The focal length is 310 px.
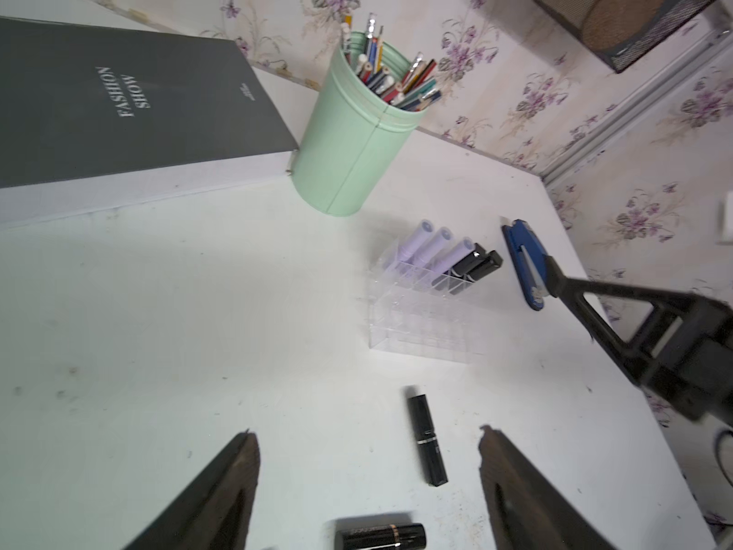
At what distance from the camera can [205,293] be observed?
0.29 meters

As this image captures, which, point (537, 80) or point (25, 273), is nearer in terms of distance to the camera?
point (25, 273)

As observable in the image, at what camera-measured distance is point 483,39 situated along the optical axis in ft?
1.71

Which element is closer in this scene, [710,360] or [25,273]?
[710,360]

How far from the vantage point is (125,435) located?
222 mm

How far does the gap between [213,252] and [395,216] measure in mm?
249

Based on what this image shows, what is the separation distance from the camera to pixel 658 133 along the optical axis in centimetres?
64.7

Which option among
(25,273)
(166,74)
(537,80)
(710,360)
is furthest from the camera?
(537,80)

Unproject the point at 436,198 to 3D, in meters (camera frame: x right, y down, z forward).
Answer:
(0.120, -0.122, 0.522)

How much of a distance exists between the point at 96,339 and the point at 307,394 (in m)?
0.17

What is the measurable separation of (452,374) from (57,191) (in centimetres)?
40.9

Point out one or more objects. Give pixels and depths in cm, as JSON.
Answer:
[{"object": "organizer", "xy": [418, 333], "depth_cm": 37.7}]

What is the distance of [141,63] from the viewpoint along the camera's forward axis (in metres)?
0.31

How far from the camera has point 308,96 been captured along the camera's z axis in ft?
1.57

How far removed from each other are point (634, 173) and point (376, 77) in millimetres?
735

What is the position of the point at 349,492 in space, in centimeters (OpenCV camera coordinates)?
(-1.5, 17.8, 27.3)

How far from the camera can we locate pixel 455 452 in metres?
0.34

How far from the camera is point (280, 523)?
24.1cm
